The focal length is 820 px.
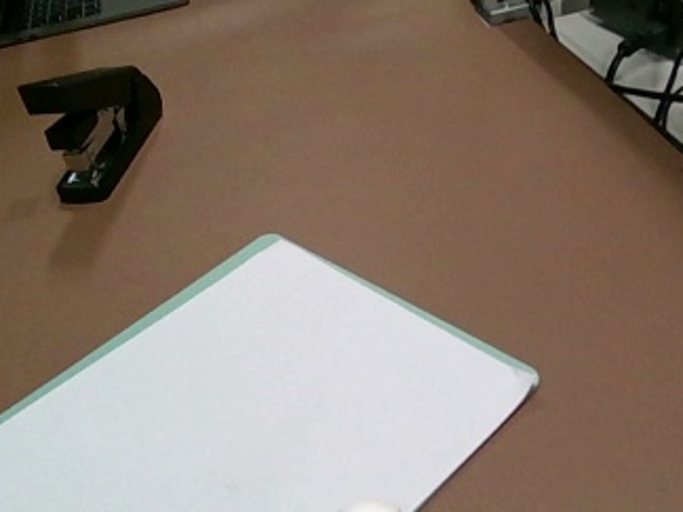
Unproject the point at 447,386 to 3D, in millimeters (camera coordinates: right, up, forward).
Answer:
(56, -68, 419)

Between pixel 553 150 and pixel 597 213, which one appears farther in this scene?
pixel 553 150

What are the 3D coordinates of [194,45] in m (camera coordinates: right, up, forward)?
(-0.139, 0.202, 0.814)

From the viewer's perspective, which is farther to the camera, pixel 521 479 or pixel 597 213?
pixel 597 213

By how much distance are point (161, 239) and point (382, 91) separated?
0.230 meters

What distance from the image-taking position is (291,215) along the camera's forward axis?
0.565 m

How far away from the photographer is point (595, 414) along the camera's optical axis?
389 mm

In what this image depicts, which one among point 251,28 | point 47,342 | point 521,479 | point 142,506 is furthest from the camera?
point 251,28

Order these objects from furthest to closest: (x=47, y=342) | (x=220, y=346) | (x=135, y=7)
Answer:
1. (x=135, y=7)
2. (x=47, y=342)
3. (x=220, y=346)

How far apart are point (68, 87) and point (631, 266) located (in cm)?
39.4

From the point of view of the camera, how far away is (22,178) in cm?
66.6

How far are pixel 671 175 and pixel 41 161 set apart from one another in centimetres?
48.4

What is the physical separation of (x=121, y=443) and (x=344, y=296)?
0.149m

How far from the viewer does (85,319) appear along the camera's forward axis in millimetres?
516

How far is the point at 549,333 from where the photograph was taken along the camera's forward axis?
0.437 metres

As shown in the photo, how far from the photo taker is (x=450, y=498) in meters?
0.368

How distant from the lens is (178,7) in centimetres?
90.0

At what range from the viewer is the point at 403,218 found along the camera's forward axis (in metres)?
0.542

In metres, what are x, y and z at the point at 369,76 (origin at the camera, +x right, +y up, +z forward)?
(0.026, 0.153, 0.708)

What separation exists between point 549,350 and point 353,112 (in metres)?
0.304

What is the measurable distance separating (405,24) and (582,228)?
356 mm

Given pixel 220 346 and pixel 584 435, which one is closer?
pixel 584 435

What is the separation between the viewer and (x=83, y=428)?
0.441m
